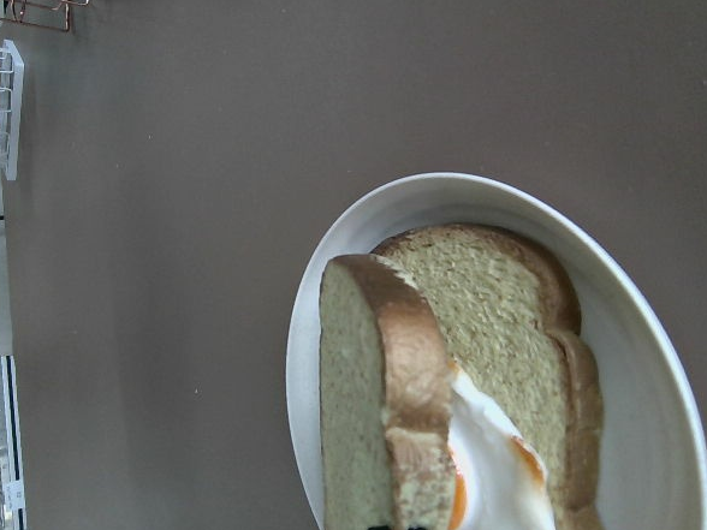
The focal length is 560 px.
d(the point at [422, 165], the point at [113, 45]) (centimeters) = 46.4
closer: the point at [331, 249] or the point at [672, 325] = point at [672, 325]
the point at [452, 445] vs the point at [374, 436] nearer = point at [374, 436]
